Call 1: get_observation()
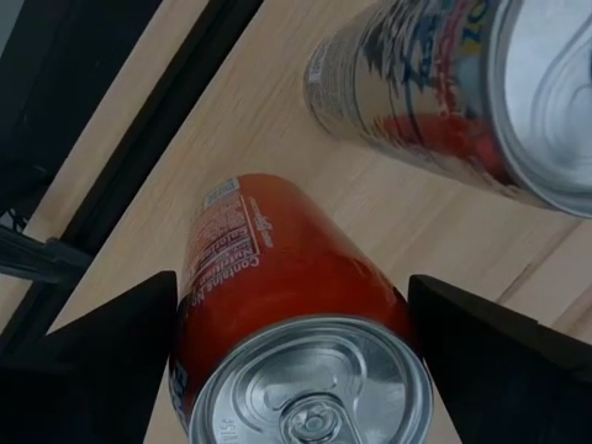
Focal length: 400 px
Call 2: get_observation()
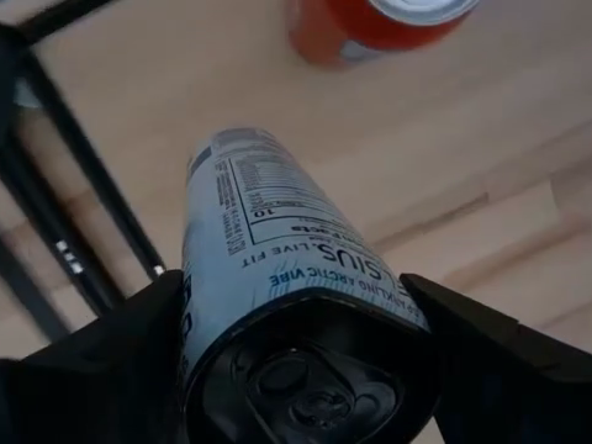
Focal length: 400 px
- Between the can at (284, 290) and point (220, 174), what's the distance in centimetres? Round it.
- 7cm
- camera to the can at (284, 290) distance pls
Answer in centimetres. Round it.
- 8cm
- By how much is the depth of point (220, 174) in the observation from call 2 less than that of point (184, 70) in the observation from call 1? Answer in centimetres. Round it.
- 6cm
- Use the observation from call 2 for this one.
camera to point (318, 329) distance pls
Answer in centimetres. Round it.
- 8cm
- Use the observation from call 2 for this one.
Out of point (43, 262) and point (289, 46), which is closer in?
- point (289, 46)
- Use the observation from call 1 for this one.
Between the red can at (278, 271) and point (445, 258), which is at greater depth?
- point (445, 258)
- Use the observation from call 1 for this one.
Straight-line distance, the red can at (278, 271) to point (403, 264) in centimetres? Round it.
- 14cm
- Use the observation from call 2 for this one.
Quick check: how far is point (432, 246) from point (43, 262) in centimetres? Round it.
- 32cm
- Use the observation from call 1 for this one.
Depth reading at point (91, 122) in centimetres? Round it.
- 21cm
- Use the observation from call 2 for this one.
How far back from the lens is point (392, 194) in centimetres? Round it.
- 28cm
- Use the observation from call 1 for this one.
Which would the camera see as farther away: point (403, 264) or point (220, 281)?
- point (403, 264)
